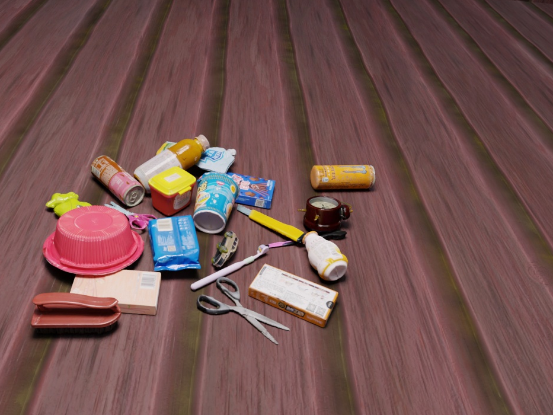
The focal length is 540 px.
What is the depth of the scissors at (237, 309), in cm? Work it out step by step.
Opposite edges: (204, 295), (285, 330)
True size across the line of sight ≈ 16.0 cm
Size in pixels = √((285 − 204)² + (330 − 295)²) = 88 px
Depth = focal length × true size / size in pixels = 540 × 16.0 / 88 = 98.2 cm
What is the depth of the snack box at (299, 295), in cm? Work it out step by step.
Opposite edges: (254, 277), (332, 310)
True size across the line of sight ≈ 15.7 cm
Size in pixels = √((332 − 254)² + (310 − 277)²) = 85 px
Depth = focal length × true size / size in pixels = 540 × 15.7 / 85 = 99.7 cm
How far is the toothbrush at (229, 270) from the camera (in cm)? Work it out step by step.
Opposite edges: (191, 290), (268, 247)
True size across the line of sight ≈ 17.3 cm
Size in pixels = √((268 − 191)² + (290 − 247)²) = 88 px
Depth = focal length × true size / size in pixels = 540 × 17.3 / 88 = 106.2 cm
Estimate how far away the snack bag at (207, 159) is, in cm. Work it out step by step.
Opposite edges: (156, 152), (234, 161)
True size across the line of sight ≈ 19.2 cm
Size in pixels = √((234 − 156)² + (161 − 152)²) = 79 px
Depth = focal length × true size / size in pixels = 540 × 19.2 / 79 = 131.2 cm
